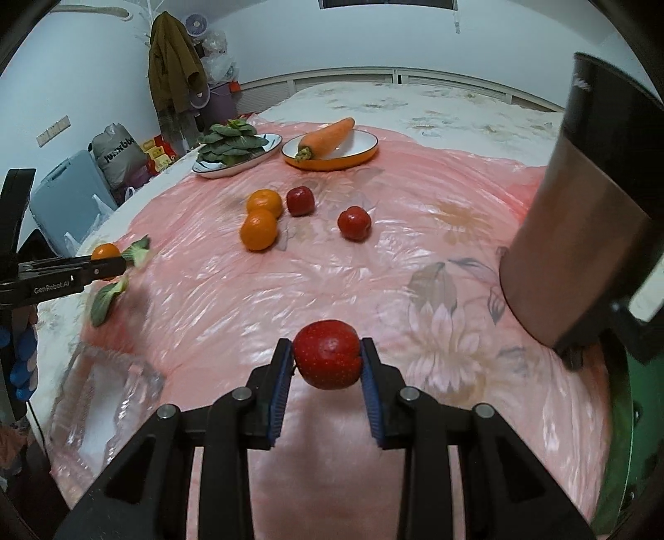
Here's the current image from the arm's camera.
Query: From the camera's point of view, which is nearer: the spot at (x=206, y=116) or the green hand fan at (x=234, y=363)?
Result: not visible
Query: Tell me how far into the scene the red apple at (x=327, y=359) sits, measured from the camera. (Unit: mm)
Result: 100
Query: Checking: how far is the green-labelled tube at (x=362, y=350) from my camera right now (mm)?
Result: not in view
